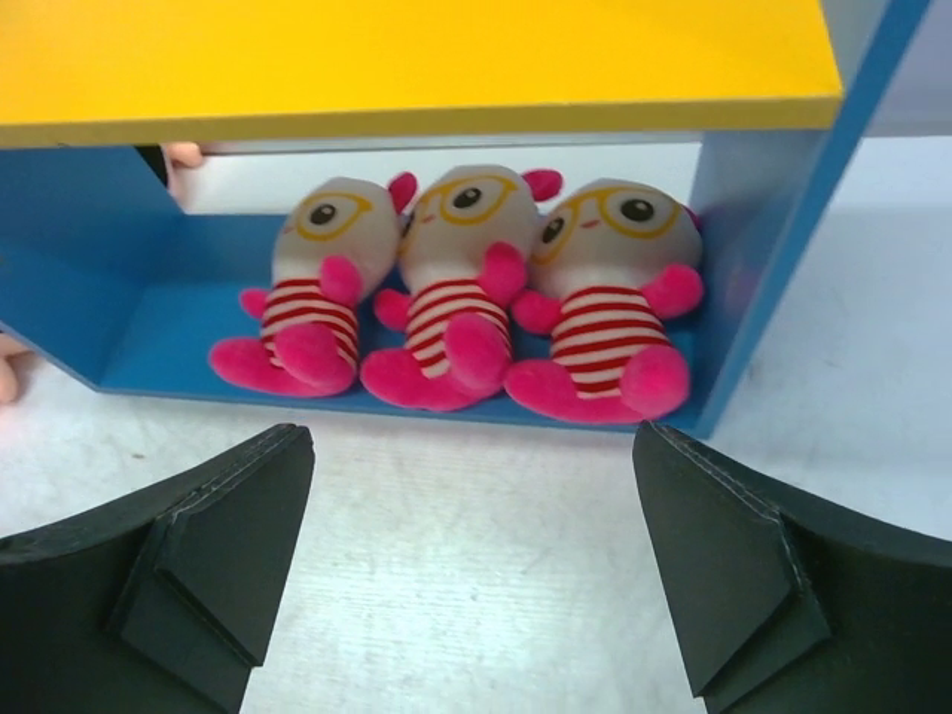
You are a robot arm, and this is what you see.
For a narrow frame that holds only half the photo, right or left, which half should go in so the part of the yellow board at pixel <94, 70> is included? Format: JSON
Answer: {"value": "left"}
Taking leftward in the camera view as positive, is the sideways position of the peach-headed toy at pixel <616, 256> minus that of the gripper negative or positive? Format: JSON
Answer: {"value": "negative"}
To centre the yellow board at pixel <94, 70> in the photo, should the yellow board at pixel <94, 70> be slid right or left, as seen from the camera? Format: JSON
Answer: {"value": "right"}
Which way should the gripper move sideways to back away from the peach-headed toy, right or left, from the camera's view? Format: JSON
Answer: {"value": "left"}
